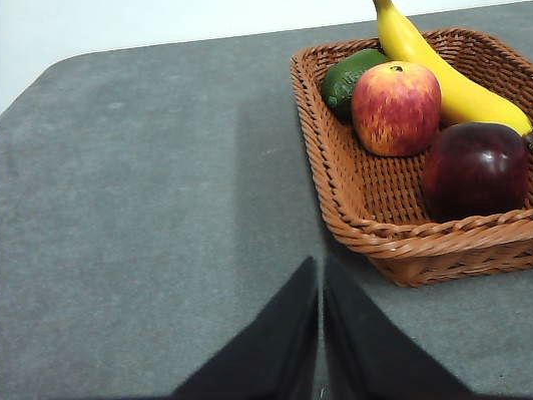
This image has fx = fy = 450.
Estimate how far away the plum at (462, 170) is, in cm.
26.2
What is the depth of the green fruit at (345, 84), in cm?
42.4
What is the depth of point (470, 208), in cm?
27.2
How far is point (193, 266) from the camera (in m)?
0.293
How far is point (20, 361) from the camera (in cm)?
24.2
